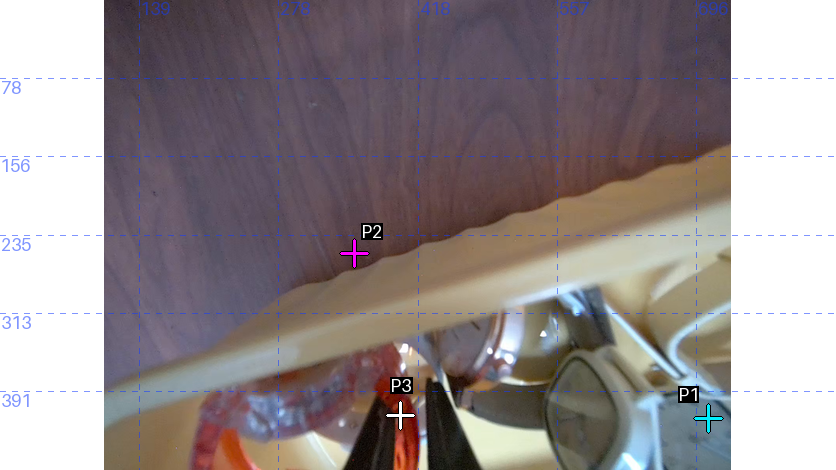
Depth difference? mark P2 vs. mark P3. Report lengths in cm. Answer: Around 2.6 centimetres.
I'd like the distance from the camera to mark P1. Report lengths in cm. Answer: Around 10.0 centimetres.
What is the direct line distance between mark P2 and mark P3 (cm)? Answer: Around 5.6 centimetres.
